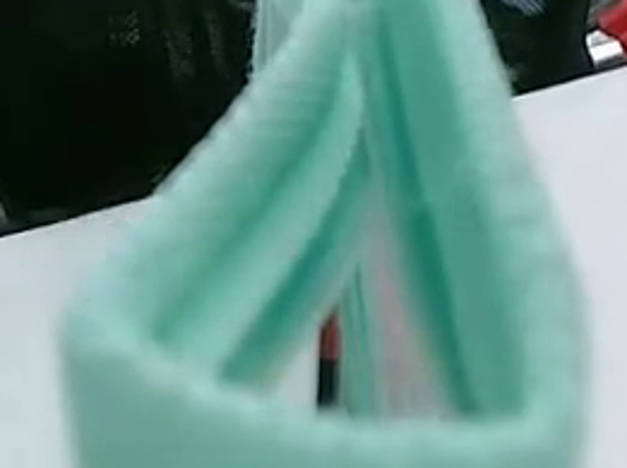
the point at column 44, row 406 depth value: 39.7 cm
farther from lens, the point at column 582, row 212 or the point at column 618, row 356: the point at column 582, row 212
the point at column 563, row 104 depth: 49.2 cm
depth at the point at column 568, row 202: 42.5 cm
Euclidean distance the point at column 582, row 212 to the point at column 44, row 406: 21.5 cm
